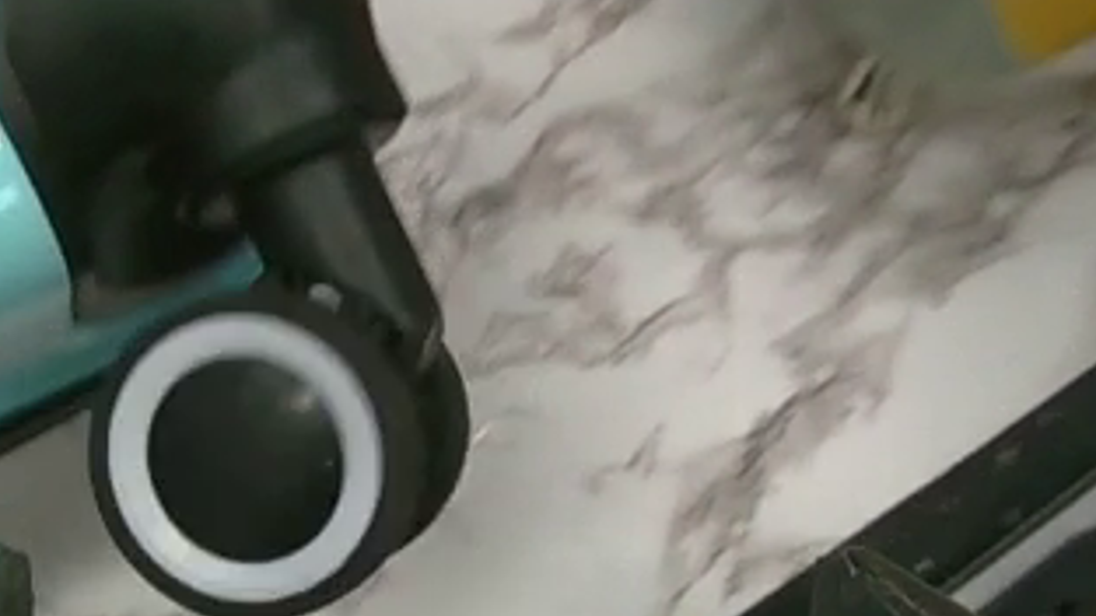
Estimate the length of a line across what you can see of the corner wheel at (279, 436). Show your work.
Actual size ≈ 5.4 cm
Edge pixels: (207, 612), (331, 312)
Apparent size = √((331 - 207)² + (612 - 312)²) = 325 px
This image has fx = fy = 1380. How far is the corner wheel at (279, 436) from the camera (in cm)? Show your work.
Distance = focal length · actual size / apparent size = 1380 · 5.4 / 325 = 22.9 cm
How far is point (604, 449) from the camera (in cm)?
44.5
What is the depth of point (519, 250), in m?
0.452
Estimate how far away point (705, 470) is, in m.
0.454
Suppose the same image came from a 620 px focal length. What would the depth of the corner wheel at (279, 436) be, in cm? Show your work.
Distance = focal length · actual size / apparent size = 620 · 5.4 / 325 = 10.3 cm
